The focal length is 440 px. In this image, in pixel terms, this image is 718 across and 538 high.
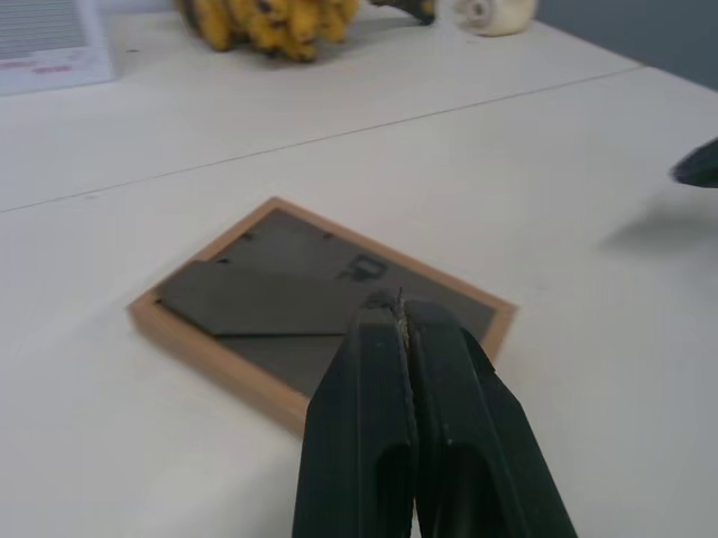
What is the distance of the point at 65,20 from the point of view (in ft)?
1.269

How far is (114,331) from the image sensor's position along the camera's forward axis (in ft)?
0.731

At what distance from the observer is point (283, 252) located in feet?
0.812

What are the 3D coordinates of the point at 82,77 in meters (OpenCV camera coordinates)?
(-0.263, -0.183, 0.416)

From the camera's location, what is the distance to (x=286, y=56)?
49.4 centimetres

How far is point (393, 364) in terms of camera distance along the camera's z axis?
0.223 feet

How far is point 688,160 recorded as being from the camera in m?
0.263

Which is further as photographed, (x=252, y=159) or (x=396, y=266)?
(x=252, y=159)

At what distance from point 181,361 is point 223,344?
0.030m

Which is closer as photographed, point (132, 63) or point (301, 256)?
point (301, 256)

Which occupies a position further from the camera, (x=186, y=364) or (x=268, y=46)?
(x=268, y=46)

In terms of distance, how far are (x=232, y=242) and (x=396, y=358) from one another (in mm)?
197

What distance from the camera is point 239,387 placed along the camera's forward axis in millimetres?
191

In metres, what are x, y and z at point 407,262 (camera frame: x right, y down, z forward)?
(0.027, -0.004, 0.251)

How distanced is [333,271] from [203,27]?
0.376m

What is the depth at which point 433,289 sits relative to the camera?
0.238 metres

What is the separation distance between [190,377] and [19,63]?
14.43 inches

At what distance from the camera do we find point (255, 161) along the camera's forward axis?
0.346 m

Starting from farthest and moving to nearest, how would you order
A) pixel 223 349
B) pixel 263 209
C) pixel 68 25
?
pixel 68 25 → pixel 263 209 → pixel 223 349

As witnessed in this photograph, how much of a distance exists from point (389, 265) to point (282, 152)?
164 mm

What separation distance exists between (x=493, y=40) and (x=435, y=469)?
67.0 centimetres

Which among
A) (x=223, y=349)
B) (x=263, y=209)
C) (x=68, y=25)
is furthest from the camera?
(x=68, y=25)

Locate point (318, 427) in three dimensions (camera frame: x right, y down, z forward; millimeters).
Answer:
(-6, 22, 62)
